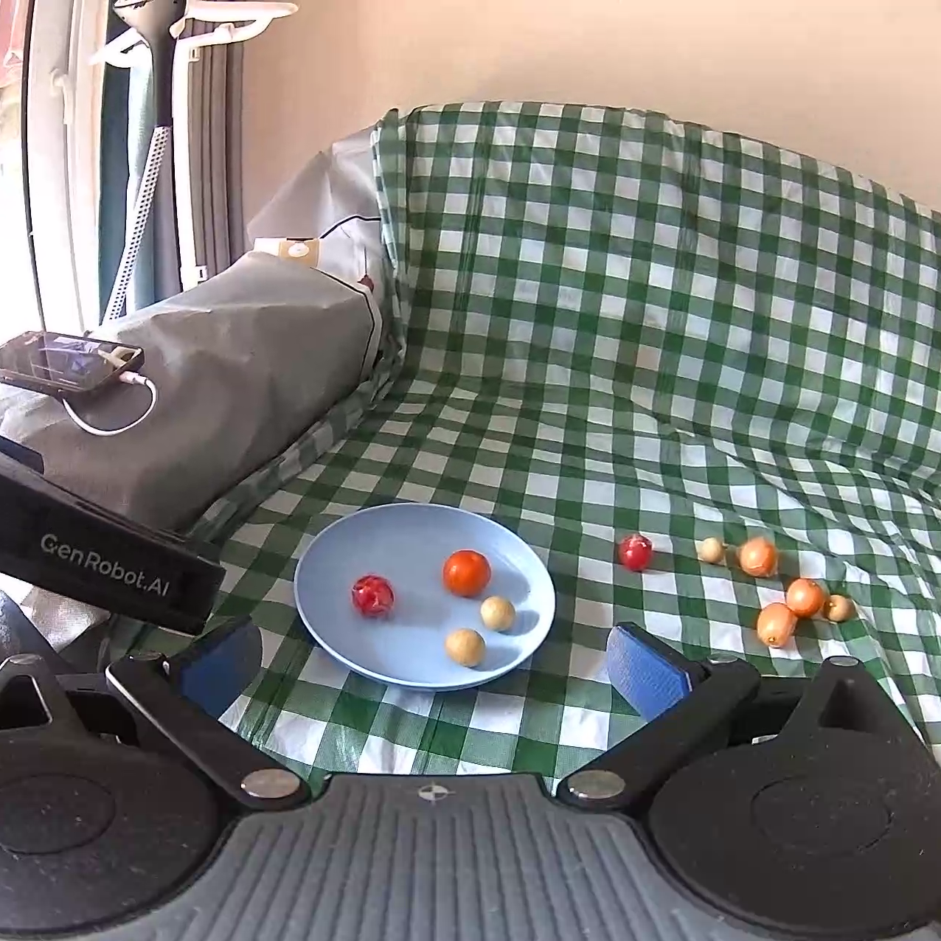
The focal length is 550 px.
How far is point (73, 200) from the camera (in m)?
0.84
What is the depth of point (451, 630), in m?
0.40
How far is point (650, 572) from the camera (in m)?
0.48
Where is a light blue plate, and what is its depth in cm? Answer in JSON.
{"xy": [402, 544], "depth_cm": 47.1}
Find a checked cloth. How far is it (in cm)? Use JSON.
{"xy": [672, 331], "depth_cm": 67.5}
